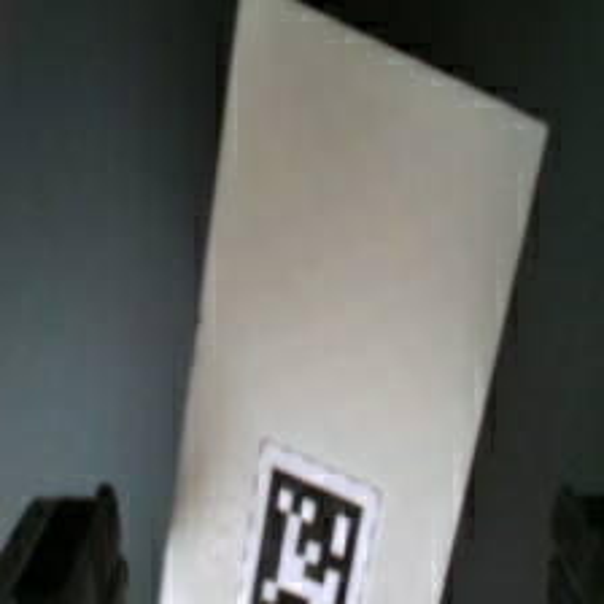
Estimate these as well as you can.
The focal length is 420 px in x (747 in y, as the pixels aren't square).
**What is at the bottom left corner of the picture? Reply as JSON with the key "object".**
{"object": "black gripper finger"}

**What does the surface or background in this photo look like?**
It is a plain, dark grey surface.

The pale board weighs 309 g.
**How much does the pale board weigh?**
The pale board weighs 309 g.

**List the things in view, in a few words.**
pale board, black-and-white square-patterned marker, dark gripper fingers

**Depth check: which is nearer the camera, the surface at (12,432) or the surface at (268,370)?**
the surface at (268,370)

